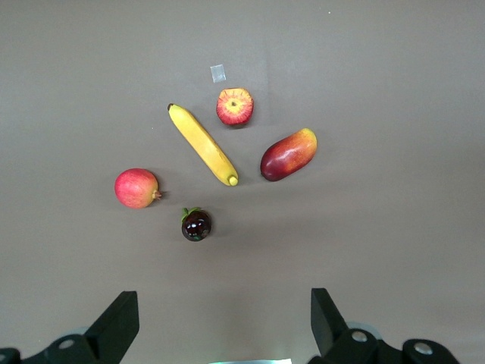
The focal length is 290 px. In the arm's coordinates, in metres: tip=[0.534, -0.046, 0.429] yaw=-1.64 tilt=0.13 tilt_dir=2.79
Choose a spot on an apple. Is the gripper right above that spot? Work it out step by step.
Apple: at (236, 106)
Where the gripper would land: (247, 169)
Gap right in the picture ≈ -0.016 m
Gap up in the picture ≈ 0.120 m
Picture right, in the arm's axes = (cos(yaw), sin(yaw)) = (cos(-1.64), sin(-1.64)) = (-0.069, -0.998)
Picture up, in the arm's axes = (-sin(yaw), cos(yaw)) = (0.998, -0.069)
Move = gap right × picture right + gap up × picture up = -0.016 × (-0.069, -0.998) + 0.120 × (0.998, -0.069) = (0.121, 0.008) m
Goal = tip + move = (0.534, -0.046) + (0.121, 0.008) = (0.655, -0.038) m
Distance to move = √(0.121² + 0.008²) = 0.121 m
Lined up (within 0.02 m)? 0.121 ≥ 0.02, so no
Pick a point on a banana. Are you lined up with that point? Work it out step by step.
Banana: at (202, 145)
Where the gripper would land: (247, 169)
Gap right in the picture ≈ -0.082 m
Gap up in the picture ≈ 0.052 m
Picture right, in the arm's axes = (cos(yaw), sin(yaw)) = (cos(-1.64), sin(-1.64)) = (-0.069, -0.998)
Picture up, in the arm's axes = (-sin(yaw), cos(yaw)) = (0.998, -0.069)
Move = gap right × picture right + gap up × picture up = -0.082 × (-0.069, -0.998) + 0.052 × (0.998, -0.069) = (0.058, 0.078) m
Goal = tip + move = (0.534, -0.046) + (0.058, 0.078) = (0.592, 0.032) m
Distance to move = √(0.058² + 0.078²) = 0.097 m
Lined up (within 0.02 m)? 0.097 ≥ 0.02, so no
